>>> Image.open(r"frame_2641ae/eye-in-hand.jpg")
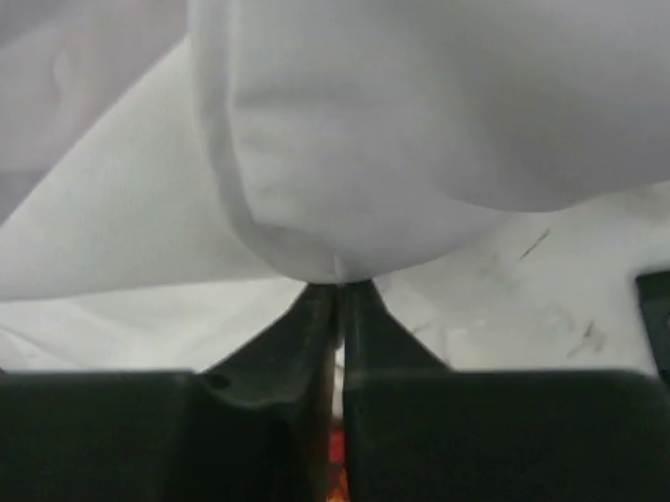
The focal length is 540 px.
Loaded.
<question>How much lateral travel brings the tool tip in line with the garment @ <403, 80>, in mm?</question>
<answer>Right by 15 mm</answer>
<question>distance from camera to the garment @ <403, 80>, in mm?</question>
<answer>127 mm</answer>
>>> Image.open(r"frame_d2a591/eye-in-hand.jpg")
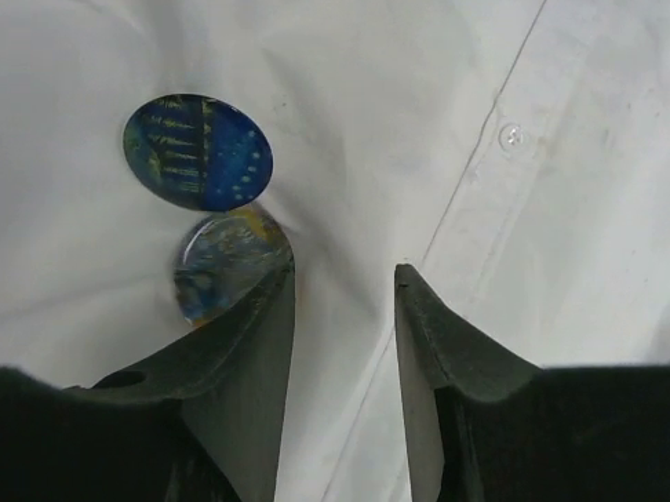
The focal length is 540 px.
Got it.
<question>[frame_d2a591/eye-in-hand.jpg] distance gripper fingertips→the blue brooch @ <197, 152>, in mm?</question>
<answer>64 mm</answer>
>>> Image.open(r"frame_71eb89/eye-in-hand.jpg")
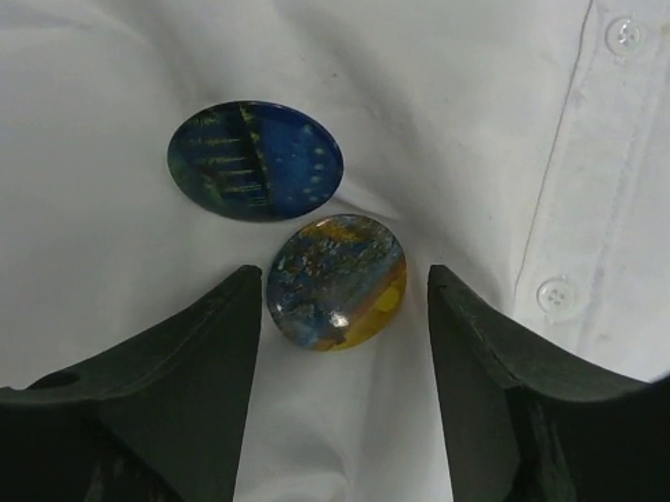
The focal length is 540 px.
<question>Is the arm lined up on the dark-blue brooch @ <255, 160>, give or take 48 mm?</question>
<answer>Yes</answer>
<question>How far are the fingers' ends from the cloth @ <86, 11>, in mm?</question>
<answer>90 mm</answer>
